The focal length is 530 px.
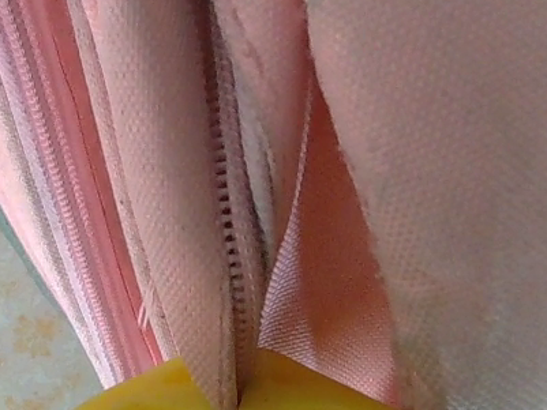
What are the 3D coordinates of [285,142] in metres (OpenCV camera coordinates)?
(0.001, -0.008, 0.069)

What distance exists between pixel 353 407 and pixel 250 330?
1.7 cm

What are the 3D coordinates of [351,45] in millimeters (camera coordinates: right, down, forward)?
(9, -18, 60)

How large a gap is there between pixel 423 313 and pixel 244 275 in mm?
23

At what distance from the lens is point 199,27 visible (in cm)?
6.6

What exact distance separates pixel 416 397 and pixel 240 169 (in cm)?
3.8

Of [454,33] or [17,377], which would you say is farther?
[17,377]

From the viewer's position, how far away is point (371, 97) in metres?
0.061

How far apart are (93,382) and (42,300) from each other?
119 mm

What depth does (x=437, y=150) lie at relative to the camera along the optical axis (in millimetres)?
63

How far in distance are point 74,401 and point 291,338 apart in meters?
0.625

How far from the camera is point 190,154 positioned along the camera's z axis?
66 millimetres

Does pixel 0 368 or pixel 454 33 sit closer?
pixel 454 33

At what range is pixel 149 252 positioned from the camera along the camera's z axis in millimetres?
70

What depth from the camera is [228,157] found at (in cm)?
6.8

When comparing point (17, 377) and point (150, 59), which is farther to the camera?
point (17, 377)

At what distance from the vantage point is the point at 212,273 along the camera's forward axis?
6.9 cm

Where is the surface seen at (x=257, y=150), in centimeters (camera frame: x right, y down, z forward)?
(-0.2, -0.7, 6.7)

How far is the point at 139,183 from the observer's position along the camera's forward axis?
0.067m

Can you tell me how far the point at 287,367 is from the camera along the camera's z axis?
84 millimetres
